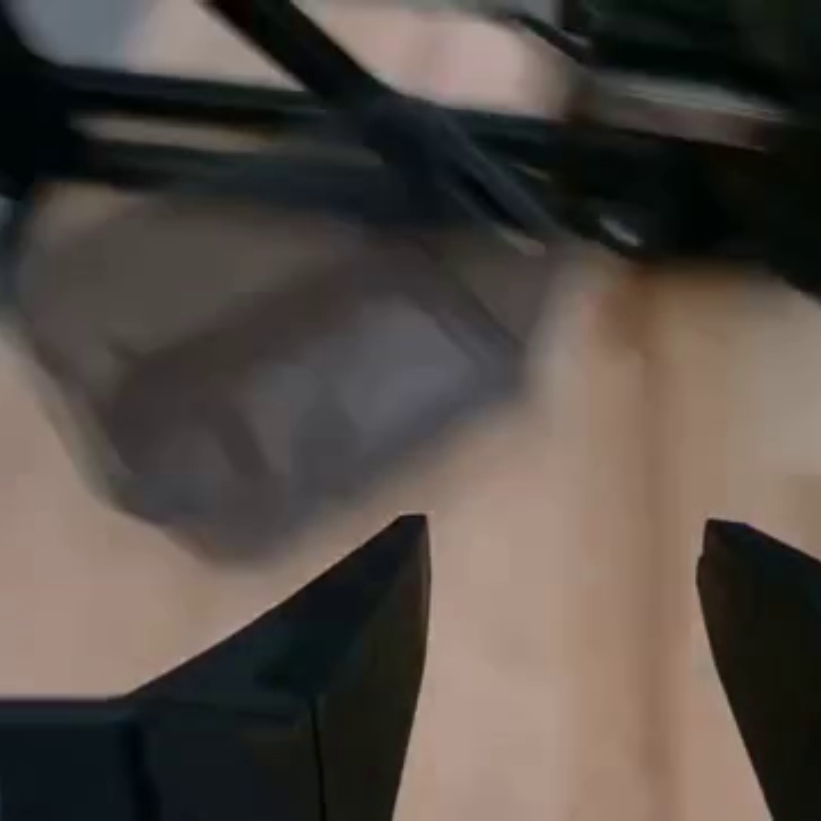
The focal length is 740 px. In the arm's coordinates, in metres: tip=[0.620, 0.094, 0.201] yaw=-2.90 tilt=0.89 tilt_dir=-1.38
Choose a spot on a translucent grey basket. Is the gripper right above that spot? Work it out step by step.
Translucent grey basket: at (267, 338)
Where the gripper would land: (505, 724)
Offset right in the picture ≈ -0.115 m
Offset up in the picture ≈ 0.172 m
Picture right, in the arm's axes = (cos(yaw), sin(yaw)) = (cos(-2.90), sin(-2.90)) = (-0.971, -0.239)
Picture up, in the arm's axes = (-sin(yaw), cos(yaw)) = (0.239, -0.971)
Move = offset right * picture right + offset up * picture up = -0.115 * (-0.971, -0.239) + 0.172 * (0.239, -0.971) = (0.153, -0.140) m
New position = tip + move = (0.620, 0.094) + (0.153, -0.140) = (0.773, -0.046) m
Distance to move = sqrt(0.153^2 + (-0.140)^2) = 0.207 m
Lined up (within 0.02 m)? 0.207 >= 0.02, so no
